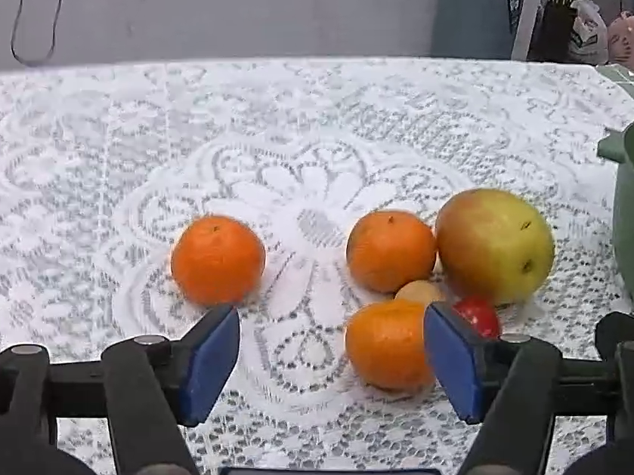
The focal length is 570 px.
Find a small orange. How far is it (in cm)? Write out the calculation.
Location: (215, 254)
Opposite edges: (185, 294), (250, 229)
Size in the image = sqrt((250 - 185)^2 + (294 - 229)^2) = 92 px
Real size: about 4.6 cm
Distance = focal length * real size / size in the image = 570 * 4.6 / 92 = 28.5 cm
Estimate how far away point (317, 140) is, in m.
0.439
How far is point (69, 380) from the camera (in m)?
0.089
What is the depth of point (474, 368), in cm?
10.4
